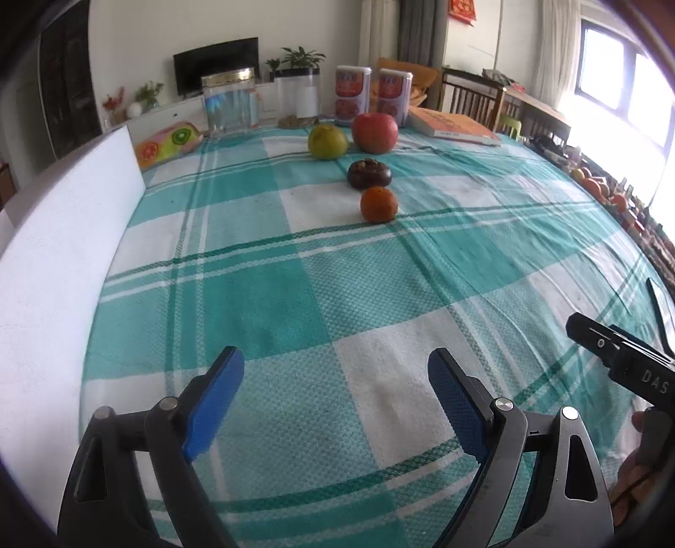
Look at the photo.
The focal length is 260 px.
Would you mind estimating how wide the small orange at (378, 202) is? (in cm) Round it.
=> 3
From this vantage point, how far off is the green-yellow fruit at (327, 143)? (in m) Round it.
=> 0.28
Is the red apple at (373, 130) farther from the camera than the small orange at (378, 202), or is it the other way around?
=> red apple
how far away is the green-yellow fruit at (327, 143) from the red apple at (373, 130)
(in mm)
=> 70
